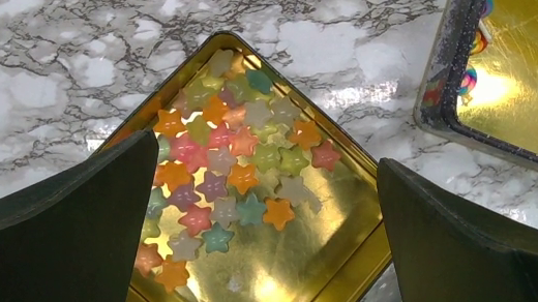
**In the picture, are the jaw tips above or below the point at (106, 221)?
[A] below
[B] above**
[B] above

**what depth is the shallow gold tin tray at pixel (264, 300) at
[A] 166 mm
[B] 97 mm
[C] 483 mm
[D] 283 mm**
[D] 283 mm

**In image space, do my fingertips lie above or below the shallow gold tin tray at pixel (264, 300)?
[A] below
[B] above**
[B] above

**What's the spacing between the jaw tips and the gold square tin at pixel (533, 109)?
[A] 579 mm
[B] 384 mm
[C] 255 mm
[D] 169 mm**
[C] 255 mm

